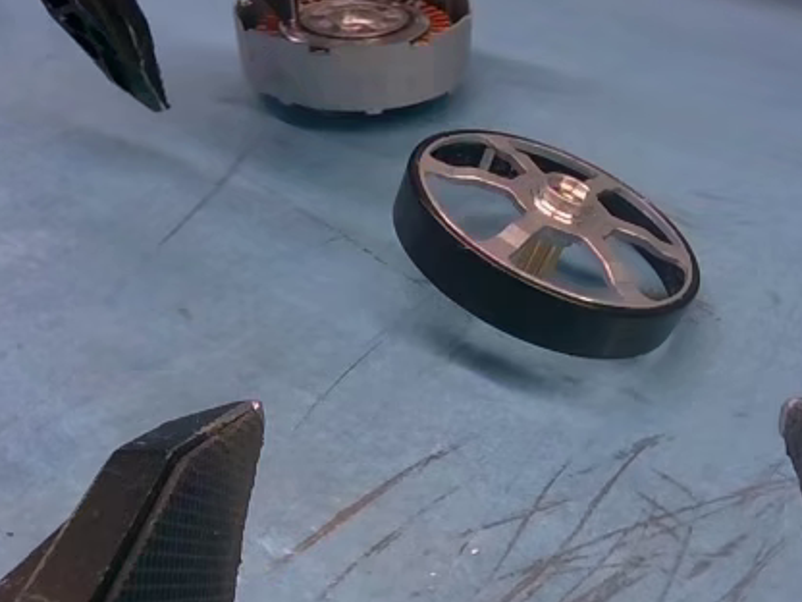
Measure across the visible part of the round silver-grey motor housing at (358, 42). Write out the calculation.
Actual size ≈ 8.9 cm
Edges: (240, 42), (469, 42)
Size in the image = 469 − 240 = 229 px
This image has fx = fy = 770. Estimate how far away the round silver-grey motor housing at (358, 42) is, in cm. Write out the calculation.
Distance from the camera = focal length × actual size ÷ size in the image = 770 × 8.9 ÷ 229 = 29.9 cm
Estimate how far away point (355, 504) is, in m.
0.165
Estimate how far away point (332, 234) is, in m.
0.241
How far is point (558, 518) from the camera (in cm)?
16.4
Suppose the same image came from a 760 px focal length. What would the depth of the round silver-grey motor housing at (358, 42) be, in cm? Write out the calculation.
Distance from the camera = focal length × actual size ÷ size in the image = 760 × 8.9 ÷ 229 = 29.5 cm
